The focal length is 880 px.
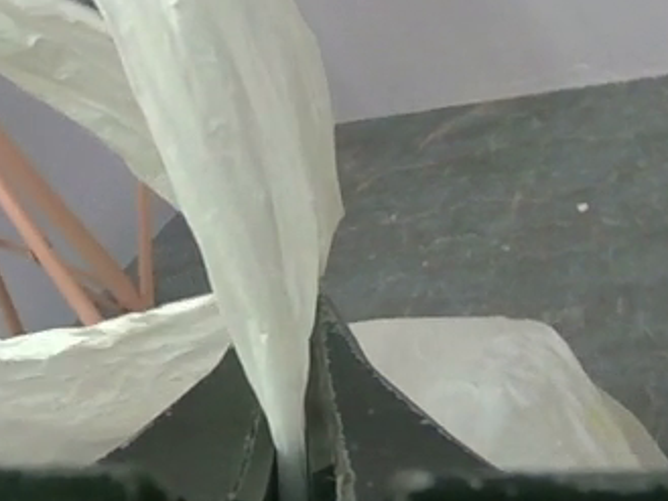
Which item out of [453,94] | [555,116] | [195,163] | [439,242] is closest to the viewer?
[195,163]

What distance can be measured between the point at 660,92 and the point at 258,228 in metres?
0.605

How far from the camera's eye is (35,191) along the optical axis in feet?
2.042

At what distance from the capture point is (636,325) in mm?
468

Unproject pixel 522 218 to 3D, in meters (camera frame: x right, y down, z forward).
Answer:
(0.126, -0.022, 0.592)

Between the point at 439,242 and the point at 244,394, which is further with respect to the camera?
the point at 439,242

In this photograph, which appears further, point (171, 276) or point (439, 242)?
point (171, 276)

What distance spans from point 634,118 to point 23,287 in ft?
1.912

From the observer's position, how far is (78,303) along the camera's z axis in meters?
0.579

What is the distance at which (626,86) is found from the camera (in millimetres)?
659

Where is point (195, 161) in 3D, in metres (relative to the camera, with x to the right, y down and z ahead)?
(-0.013, -0.008, 0.080)

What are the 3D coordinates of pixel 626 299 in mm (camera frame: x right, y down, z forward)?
(160, 26, 487)

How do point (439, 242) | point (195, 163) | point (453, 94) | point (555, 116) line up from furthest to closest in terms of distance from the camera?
1. point (453, 94)
2. point (555, 116)
3. point (439, 242)
4. point (195, 163)

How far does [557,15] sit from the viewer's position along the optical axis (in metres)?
0.661

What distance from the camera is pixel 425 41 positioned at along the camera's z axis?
29.39 inches

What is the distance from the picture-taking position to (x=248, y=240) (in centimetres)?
8.4

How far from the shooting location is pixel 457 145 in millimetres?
716

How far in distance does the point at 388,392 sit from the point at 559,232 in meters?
0.484

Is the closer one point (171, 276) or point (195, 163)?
point (195, 163)

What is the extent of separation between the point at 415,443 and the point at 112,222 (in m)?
0.883

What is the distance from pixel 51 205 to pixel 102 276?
78 millimetres

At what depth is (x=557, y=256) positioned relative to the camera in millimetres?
544

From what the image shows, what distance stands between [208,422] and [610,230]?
1.587 feet
